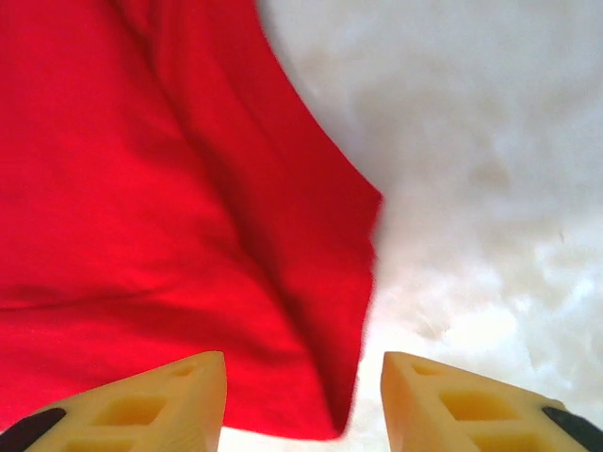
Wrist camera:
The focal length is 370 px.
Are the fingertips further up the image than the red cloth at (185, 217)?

no

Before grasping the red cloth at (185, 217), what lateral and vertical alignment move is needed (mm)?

left: 49 millimeters, up: 10 millimeters

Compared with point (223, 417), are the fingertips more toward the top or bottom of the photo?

top

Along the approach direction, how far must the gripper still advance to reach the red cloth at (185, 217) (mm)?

about 73 millimeters

